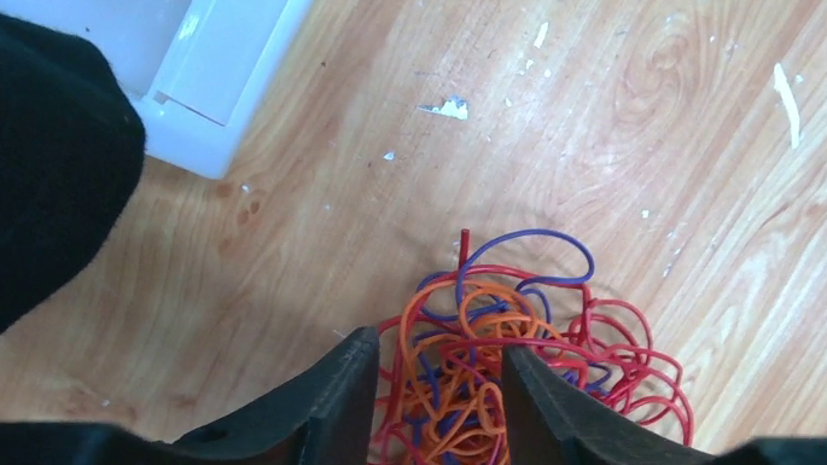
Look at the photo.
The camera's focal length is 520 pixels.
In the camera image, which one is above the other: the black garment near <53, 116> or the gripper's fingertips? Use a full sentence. In the camera image, the black garment near <53, 116> is above the gripper's fingertips.
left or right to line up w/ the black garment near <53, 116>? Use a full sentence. Measured against the claw, the black garment near <53, 116> lies left.
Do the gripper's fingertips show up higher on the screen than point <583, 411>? Yes.
